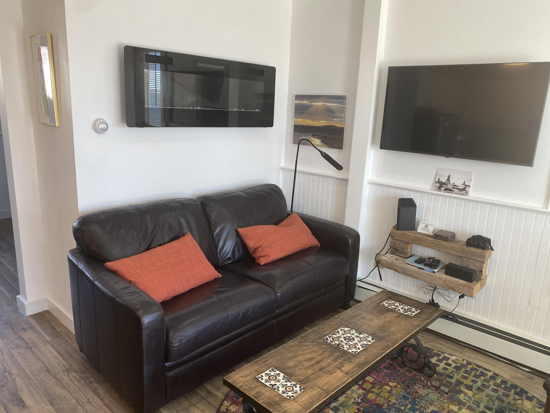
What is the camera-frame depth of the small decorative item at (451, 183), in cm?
270.0
